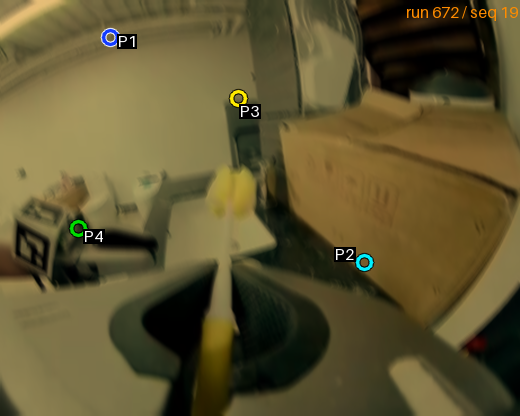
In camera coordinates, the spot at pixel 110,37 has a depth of 905 millimeters.
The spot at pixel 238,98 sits 2215 millimeters from the camera.
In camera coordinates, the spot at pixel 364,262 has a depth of 339 millimeters.
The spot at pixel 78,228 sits 156 millimeters from the camera.
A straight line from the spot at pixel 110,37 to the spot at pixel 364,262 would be 2998 millimeters long.
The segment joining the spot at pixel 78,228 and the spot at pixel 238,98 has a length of 2658 millimeters.
